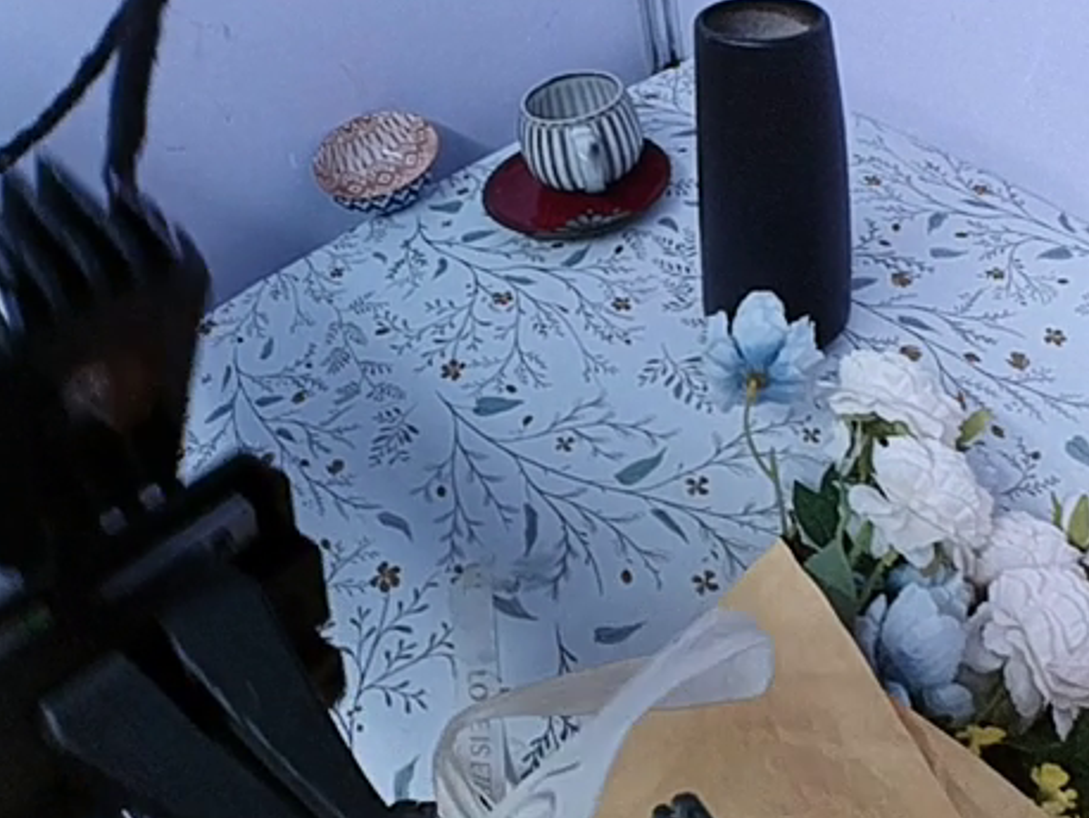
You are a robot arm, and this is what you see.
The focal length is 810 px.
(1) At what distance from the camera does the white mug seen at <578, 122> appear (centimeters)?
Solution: 58.8 centimeters
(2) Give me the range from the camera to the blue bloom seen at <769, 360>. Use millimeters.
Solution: 390 millimeters
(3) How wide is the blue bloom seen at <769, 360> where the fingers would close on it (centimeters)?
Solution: 5.3 centimeters
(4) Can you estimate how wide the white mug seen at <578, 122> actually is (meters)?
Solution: 0.097 meters
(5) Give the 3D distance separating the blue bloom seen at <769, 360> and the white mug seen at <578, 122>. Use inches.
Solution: 11.4 inches
